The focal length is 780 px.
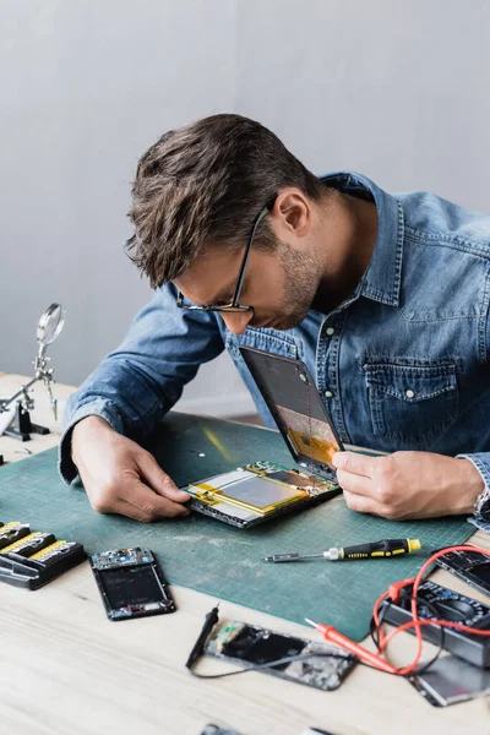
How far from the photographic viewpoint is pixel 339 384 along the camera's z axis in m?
1.52

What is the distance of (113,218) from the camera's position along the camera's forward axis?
2.85 metres

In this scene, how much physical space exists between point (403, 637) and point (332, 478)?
0.45 meters

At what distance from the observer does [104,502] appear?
4.00 ft

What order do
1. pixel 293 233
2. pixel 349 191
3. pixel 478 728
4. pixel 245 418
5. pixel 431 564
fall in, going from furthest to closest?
pixel 245 418
pixel 349 191
pixel 293 233
pixel 431 564
pixel 478 728

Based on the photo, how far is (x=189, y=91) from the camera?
9.38 ft

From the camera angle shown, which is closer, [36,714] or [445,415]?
[36,714]

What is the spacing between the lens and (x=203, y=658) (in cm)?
86

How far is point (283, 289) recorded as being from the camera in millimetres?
1317

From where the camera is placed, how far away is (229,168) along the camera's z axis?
122 cm

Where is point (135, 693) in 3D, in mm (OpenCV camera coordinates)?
(-114, 340, 809)

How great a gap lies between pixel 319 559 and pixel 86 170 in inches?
80.9

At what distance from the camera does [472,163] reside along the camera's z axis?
9.81ft

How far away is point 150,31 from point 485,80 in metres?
1.24

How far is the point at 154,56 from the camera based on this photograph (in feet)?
9.05

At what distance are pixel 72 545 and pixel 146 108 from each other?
2082mm

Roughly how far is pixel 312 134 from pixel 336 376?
5.88 feet

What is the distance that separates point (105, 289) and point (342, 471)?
189 centimetres

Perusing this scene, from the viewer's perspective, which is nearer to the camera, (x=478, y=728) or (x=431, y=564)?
(x=478, y=728)

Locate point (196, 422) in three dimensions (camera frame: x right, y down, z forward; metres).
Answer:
(-0.10, 0.12, 1.66)

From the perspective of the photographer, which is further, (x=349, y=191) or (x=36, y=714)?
(x=349, y=191)

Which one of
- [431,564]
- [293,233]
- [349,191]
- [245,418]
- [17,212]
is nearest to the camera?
[431,564]

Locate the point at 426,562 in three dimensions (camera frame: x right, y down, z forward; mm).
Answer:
(242, 260, 1031)
